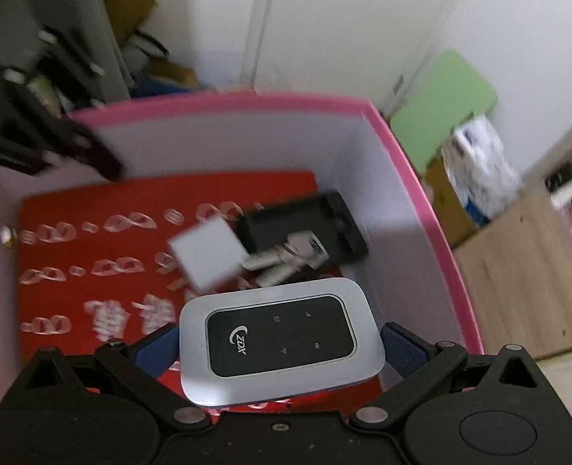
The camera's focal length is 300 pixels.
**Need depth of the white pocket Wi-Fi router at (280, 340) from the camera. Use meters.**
0.125 meters

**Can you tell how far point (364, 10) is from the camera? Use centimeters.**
95.8 centimeters

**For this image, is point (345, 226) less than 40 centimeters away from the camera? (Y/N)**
Y

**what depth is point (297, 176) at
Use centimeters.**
25.8 centimeters

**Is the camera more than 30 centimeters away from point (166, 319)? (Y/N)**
N

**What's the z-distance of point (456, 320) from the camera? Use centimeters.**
15.6 centimeters

